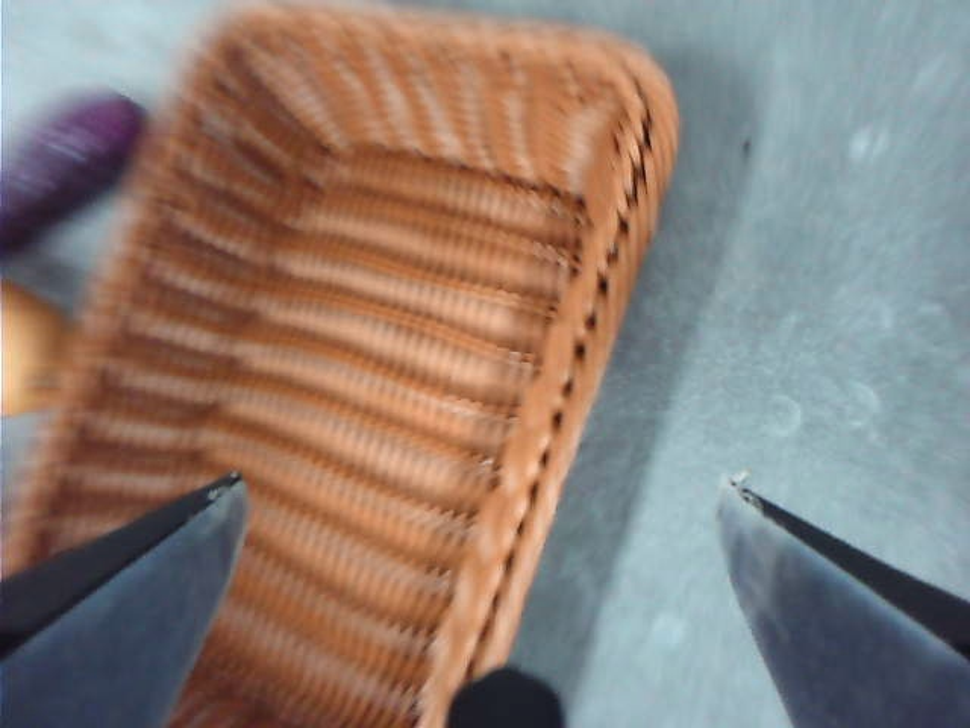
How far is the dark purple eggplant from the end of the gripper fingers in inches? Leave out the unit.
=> 11.4
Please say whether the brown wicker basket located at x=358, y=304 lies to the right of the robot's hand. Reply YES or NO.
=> NO.
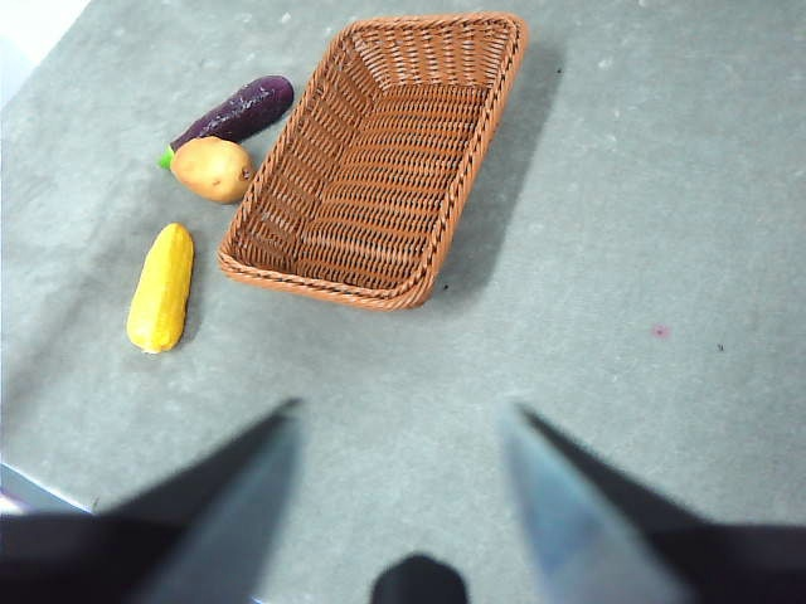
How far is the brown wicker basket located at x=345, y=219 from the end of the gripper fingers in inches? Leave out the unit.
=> 15.3
